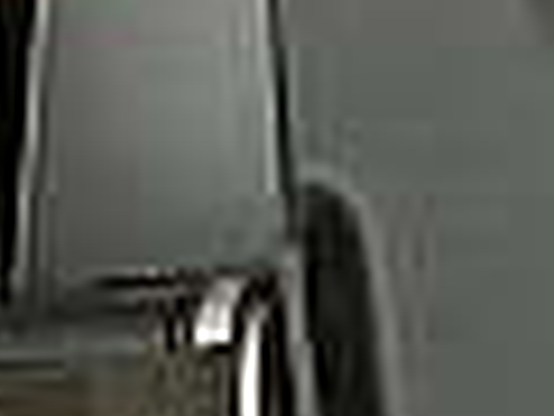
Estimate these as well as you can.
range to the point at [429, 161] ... 16.5 inches.
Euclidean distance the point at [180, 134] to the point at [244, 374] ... 7.8 inches.
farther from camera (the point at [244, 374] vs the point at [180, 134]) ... The point at [180, 134].
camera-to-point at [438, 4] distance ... 17.1 inches.
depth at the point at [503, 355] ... 16.2 inches.
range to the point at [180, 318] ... 13.7 inches.
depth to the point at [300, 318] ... 14.7 inches.
